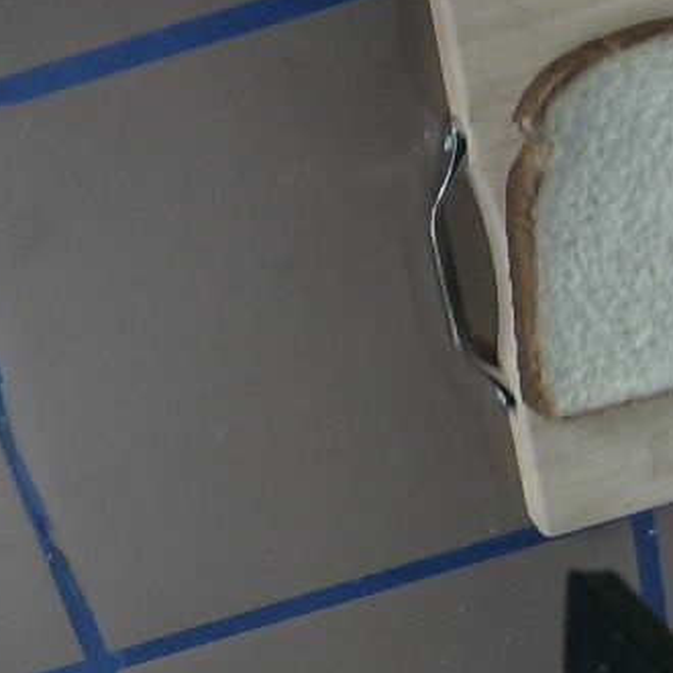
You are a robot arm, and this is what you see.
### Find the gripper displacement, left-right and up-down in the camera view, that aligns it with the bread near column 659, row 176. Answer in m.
right 0.146 m, up 0.070 m

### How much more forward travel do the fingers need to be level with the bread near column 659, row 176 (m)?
0.171 m

